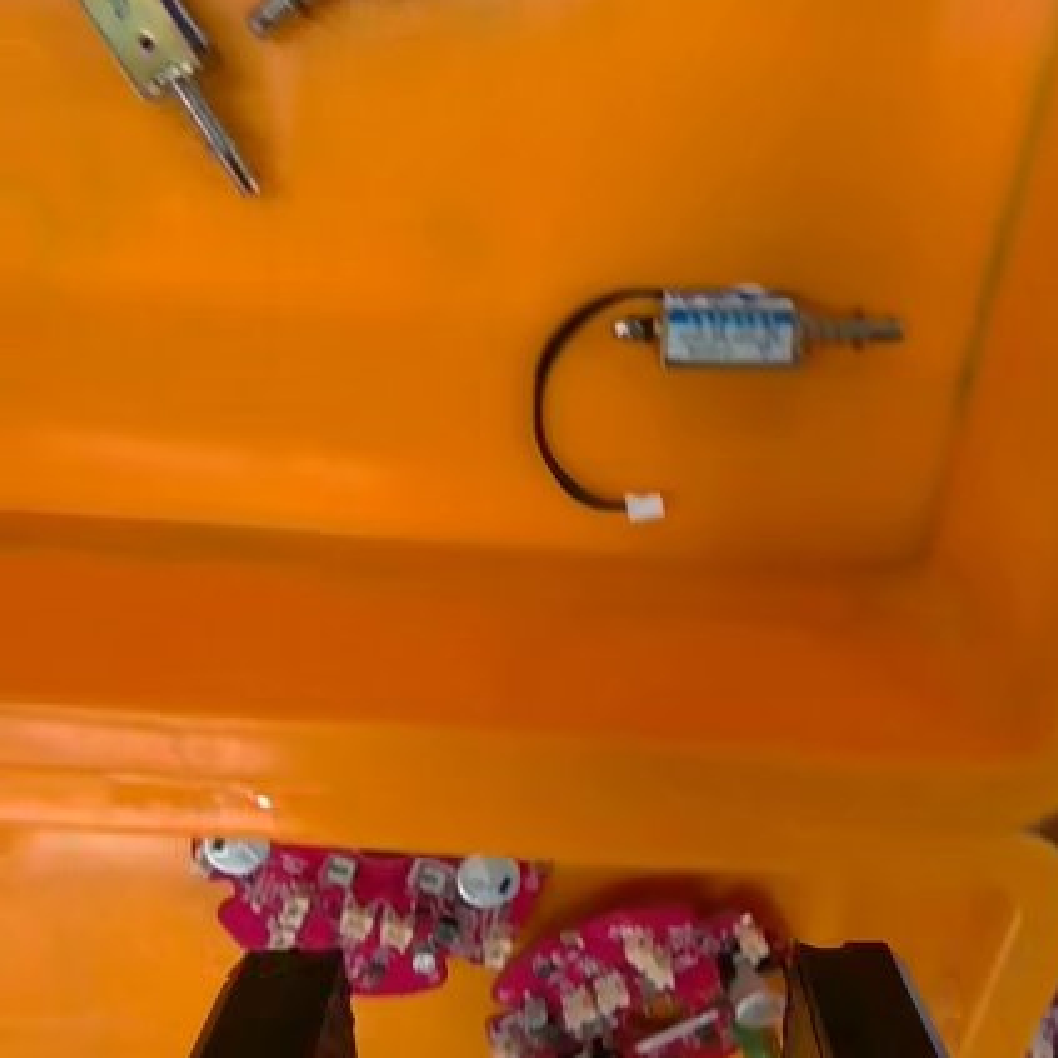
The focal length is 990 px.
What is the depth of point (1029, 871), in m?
0.197
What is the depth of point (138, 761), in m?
0.181
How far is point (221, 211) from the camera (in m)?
0.201
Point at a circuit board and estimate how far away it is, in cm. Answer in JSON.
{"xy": [386, 924], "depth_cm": 26.5}
